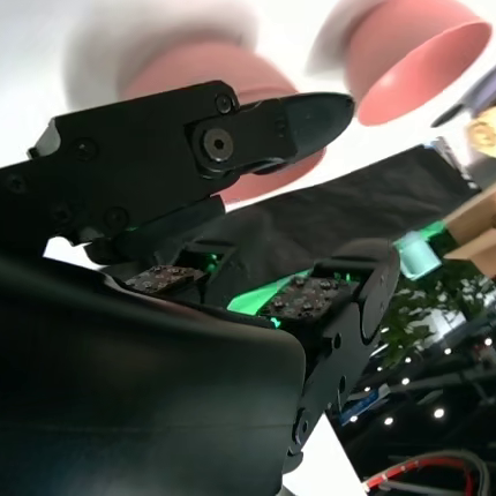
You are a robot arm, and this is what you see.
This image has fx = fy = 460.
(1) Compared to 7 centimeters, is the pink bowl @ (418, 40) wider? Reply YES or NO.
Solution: YES
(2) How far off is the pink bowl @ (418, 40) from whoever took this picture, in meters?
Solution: 0.283
